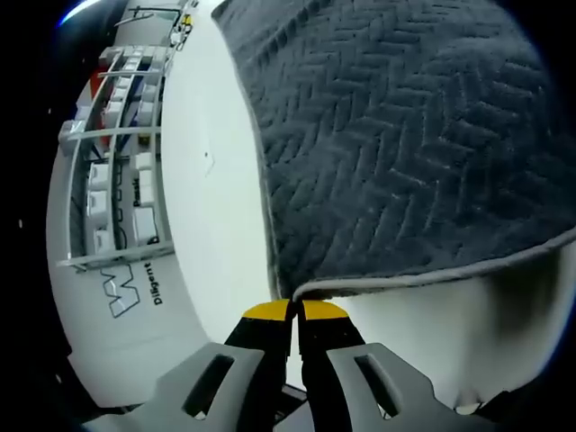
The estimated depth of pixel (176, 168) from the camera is 0.544 metres.
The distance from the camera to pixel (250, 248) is 0.265 metres.
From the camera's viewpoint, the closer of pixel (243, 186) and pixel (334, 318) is pixel (334, 318).
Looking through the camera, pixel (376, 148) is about 0.121 metres away.
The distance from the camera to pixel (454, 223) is 0.088 metres.
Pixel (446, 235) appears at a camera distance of 0.090 metres.
